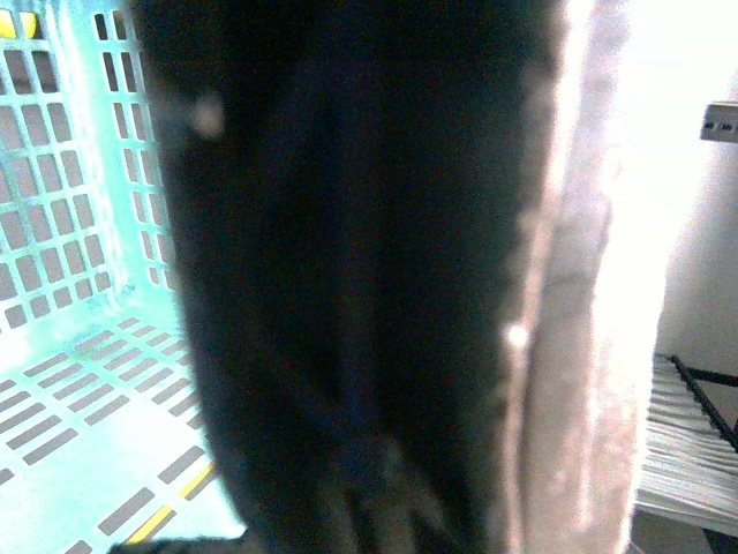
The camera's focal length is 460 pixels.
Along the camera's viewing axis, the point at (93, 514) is 20 cm out.
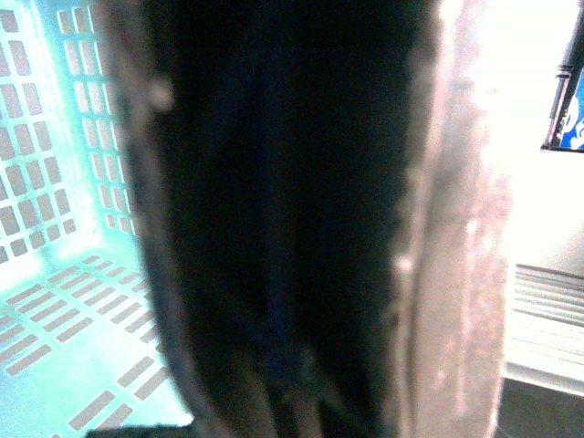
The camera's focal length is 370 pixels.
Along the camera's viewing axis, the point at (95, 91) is 21 cm out.
